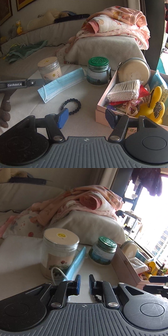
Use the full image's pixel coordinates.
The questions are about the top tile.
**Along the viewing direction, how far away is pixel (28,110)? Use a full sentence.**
The estimated depth of pixel (28,110) from the camera is 0.271 metres.

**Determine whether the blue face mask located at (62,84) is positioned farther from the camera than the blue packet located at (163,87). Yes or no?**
yes

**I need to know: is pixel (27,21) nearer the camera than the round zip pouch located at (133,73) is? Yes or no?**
no

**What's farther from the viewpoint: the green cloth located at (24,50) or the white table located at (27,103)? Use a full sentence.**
Of the green cloth located at (24,50) and the white table located at (27,103), the more distant from the viewpoint is the green cloth.

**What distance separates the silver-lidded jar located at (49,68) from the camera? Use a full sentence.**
Looking through the camera, the silver-lidded jar located at (49,68) is about 0.277 metres away.

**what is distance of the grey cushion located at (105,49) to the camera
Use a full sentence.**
The camera sees the grey cushion located at (105,49) at a depth of 0.338 metres.

